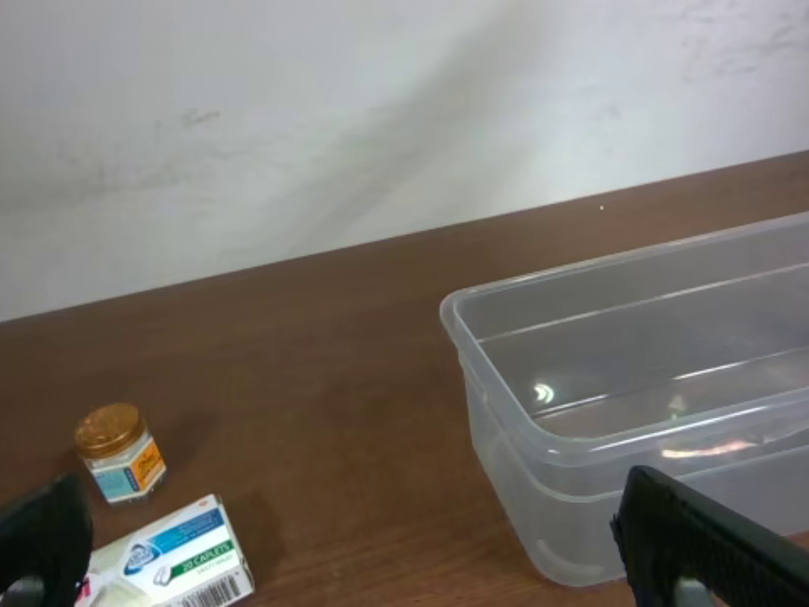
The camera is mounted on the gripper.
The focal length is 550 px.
> Is the jar closer to the image's left edge than to its right edge?
yes
> Would the jar get closer to the centre if the camera's view shifted right?
no
